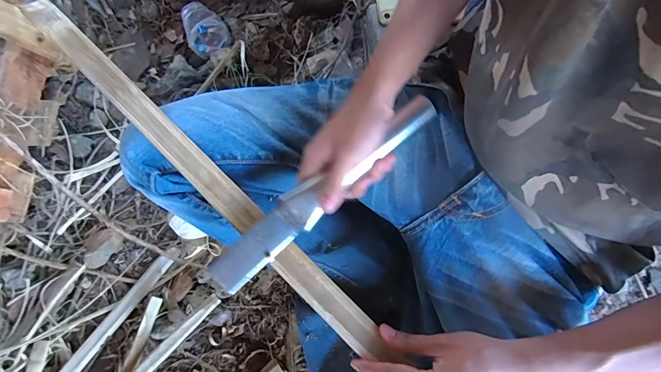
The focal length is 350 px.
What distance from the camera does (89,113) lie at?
60.8cm

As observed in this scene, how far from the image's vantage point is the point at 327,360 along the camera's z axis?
42.2 cm

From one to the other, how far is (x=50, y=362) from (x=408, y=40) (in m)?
0.658

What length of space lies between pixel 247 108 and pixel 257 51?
33.3cm

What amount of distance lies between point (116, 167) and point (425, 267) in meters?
0.538

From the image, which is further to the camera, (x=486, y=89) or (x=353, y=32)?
(x=353, y=32)

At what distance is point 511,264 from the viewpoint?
0.340 metres

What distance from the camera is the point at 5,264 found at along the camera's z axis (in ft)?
1.777

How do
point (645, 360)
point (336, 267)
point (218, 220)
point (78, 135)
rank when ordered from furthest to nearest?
1. point (78, 135)
2. point (336, 267)
3. point (218, 220)
4. point (645, 360)

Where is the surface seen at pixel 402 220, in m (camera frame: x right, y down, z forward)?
(0.078, 0.037, 0.380)

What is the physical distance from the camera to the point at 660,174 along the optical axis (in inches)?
9.73

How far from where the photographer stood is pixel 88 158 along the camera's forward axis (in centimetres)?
60.0

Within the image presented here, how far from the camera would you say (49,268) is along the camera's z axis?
21.42 inches

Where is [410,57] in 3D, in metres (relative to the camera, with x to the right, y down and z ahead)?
(0.079, -0.126, 0.341)

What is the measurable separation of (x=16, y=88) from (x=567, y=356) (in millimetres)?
770

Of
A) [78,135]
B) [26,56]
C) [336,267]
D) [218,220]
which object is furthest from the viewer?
[78,135]

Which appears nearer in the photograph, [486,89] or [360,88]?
[486,89]

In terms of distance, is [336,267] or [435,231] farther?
[336,267]

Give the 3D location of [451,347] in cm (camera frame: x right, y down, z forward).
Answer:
(11.3, 15.0, 32.2)

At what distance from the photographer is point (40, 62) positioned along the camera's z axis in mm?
549

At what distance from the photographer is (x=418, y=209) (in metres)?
0.373

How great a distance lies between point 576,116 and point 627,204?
100 millimetres

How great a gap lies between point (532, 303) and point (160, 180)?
39.6 cm
